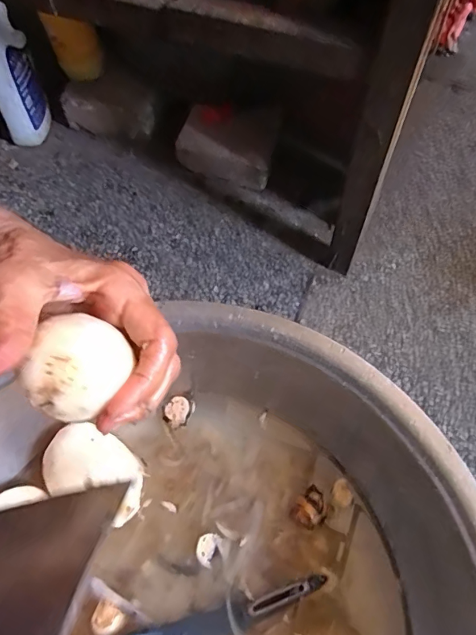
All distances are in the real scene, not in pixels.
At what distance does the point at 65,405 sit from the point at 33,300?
5.1 centimetres

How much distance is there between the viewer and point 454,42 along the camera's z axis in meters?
0.719

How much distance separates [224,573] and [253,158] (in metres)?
0.418

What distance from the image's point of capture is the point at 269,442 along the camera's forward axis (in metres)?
0.419

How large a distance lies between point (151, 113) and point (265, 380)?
1.284 ft

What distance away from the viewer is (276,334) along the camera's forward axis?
34.9 centimetres

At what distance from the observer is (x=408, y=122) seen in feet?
2.031

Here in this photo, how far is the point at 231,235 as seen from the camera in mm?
532

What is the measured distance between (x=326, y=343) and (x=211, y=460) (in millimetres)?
156

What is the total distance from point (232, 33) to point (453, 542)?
0.394 metres

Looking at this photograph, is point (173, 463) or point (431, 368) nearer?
point (173, 463)

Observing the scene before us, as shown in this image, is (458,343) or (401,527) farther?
(458,343)

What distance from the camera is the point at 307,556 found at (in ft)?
1.234

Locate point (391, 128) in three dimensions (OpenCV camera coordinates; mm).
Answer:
(115, -142, 320)

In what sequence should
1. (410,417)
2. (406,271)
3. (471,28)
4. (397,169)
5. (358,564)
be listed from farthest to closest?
(471,28)
(397,169)
(406,271)
(358,564)
(410,417)

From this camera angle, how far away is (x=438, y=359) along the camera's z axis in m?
0.469

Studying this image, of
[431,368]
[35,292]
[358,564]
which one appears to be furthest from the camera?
[431,368]

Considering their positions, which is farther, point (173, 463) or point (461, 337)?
point (461, 337)

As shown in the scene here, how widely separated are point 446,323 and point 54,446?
1.336ft

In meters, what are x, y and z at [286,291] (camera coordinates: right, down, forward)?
(0.056, -0.031, 0.502)

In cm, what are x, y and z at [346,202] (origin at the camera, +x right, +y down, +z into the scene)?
(10.6, -11.3, 42.4)

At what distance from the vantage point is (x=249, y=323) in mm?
352

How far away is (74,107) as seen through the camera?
573 millimetres
